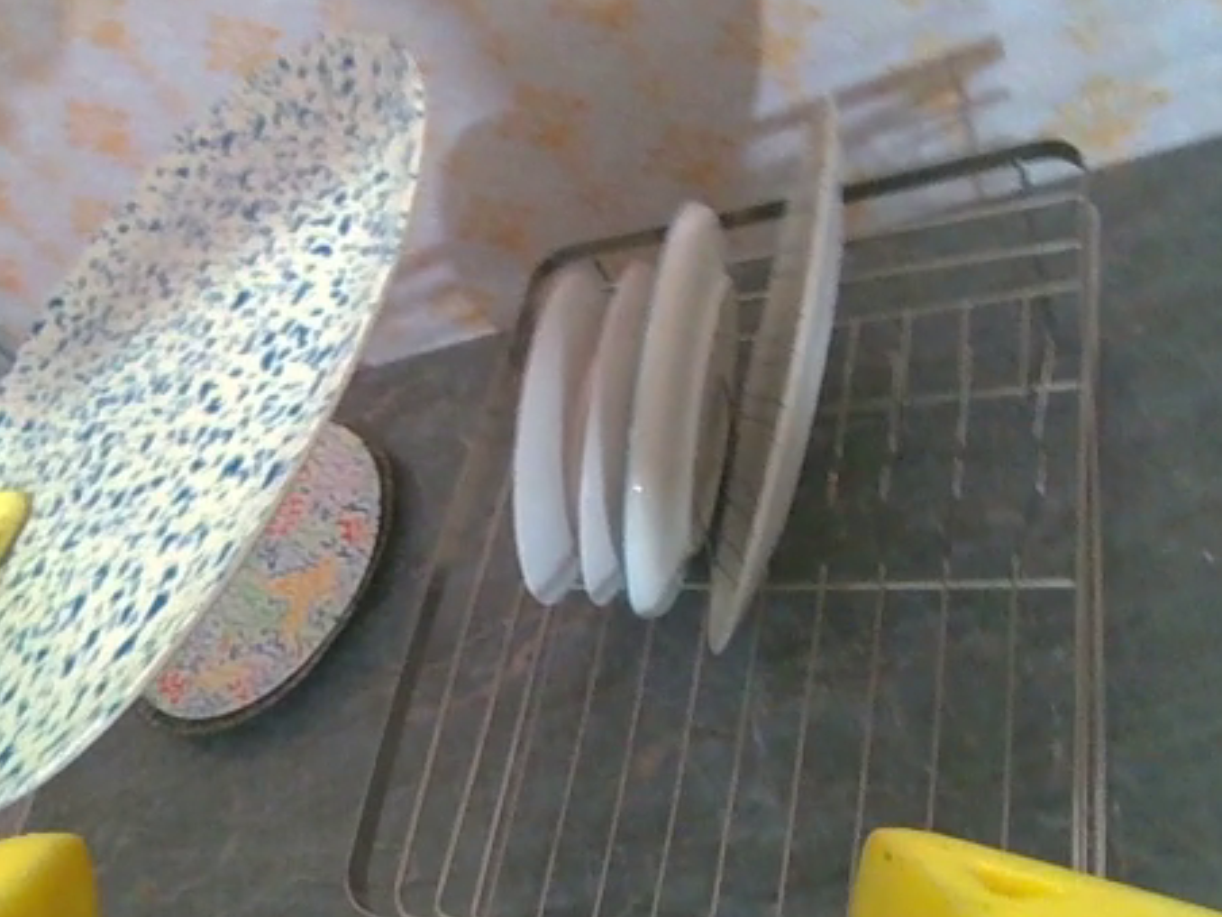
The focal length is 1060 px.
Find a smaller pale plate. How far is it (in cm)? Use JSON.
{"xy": [606, 431], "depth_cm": 48.1}
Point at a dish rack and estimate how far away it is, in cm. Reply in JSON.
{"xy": [606, 802], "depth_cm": 56.4}
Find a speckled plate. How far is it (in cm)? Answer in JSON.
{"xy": [174, 385], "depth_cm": 30.2}
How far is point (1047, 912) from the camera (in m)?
0.073
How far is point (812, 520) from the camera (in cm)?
58.4
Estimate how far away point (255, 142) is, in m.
0.341
